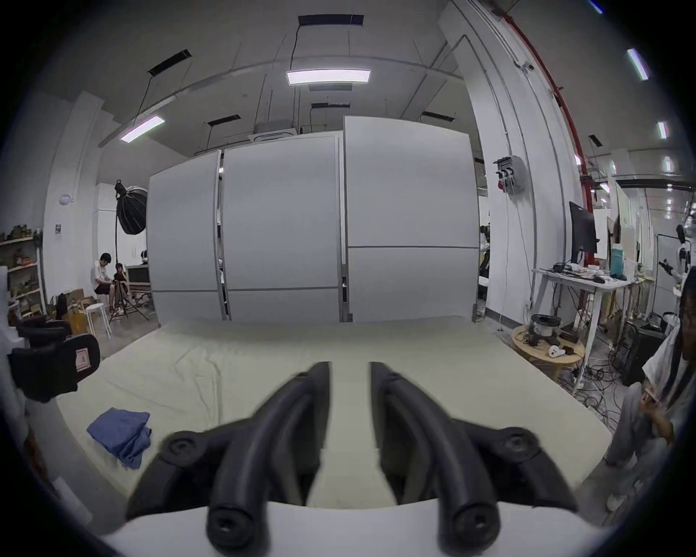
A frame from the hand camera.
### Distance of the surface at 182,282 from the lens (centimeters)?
150.7 centimeters

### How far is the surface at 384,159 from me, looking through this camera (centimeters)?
143.2 centimeters

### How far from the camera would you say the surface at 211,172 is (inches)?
53.8 inches

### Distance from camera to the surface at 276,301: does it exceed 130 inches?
nope

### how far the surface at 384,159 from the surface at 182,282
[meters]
2.064 meters

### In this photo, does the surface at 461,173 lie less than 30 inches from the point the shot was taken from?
nope

